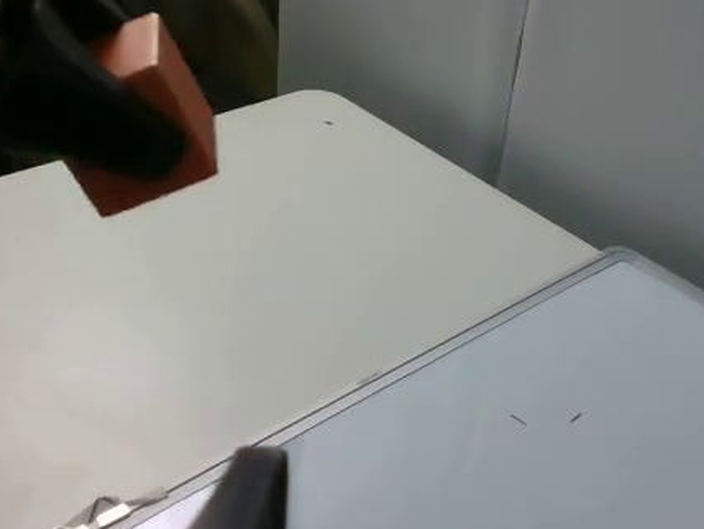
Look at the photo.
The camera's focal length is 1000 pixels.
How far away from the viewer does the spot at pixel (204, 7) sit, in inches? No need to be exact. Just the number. 82
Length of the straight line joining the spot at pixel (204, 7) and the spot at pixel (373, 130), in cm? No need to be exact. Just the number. 114
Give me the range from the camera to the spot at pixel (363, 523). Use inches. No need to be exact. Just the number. 24
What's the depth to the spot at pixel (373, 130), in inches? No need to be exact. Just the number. 42
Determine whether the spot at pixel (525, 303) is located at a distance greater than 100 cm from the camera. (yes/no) no
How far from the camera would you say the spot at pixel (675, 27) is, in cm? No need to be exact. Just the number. 82
